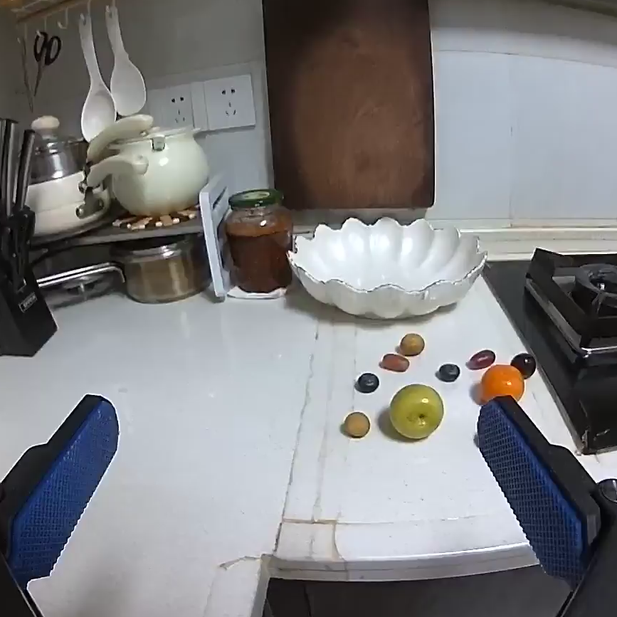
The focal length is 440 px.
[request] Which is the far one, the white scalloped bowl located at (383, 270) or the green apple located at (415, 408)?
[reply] white scalloped bowl
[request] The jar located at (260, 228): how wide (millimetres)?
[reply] 95
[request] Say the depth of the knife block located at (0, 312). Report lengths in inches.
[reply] 19.7
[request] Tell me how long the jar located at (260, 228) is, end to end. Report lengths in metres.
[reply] 0.154
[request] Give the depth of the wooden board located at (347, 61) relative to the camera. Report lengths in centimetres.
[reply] 63.2
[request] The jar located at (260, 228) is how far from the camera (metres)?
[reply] 0.625
